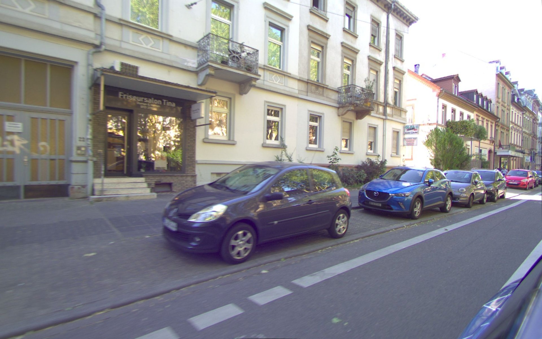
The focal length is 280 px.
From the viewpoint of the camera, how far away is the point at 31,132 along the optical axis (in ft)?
25.1

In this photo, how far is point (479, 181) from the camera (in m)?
11.8

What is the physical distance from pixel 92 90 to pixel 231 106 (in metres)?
4.94

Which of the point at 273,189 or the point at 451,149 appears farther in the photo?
the point at 451,149

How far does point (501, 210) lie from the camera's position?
10.4 meters

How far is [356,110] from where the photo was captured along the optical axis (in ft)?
56.6

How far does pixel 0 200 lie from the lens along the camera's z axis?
283 inches

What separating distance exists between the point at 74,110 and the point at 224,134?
16.8ft

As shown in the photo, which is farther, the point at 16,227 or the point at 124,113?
the point at 124,113

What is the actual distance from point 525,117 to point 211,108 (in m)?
66.4

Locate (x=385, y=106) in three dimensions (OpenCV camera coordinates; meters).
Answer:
(8.23, -3.97, 19.49)

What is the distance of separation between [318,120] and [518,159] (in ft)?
181

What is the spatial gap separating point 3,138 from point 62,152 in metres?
1.28

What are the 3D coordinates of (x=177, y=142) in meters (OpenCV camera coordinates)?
(-3.43, -0.86, 10.69)

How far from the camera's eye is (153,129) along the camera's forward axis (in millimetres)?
13989

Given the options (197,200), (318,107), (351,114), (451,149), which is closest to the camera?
(197,200)

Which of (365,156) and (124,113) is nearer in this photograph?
(124,113)

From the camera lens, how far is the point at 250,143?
12205mm

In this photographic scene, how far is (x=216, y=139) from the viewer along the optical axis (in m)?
11.0

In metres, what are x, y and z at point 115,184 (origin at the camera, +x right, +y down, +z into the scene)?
(-4.59, 0.52, 8.45)

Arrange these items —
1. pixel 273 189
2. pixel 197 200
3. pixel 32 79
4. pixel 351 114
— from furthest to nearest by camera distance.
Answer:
pixel 351 114, pixel 32 79, pixel 273 189, pixel 197 200

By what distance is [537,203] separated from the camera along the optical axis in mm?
12615

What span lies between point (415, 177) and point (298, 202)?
5773mm
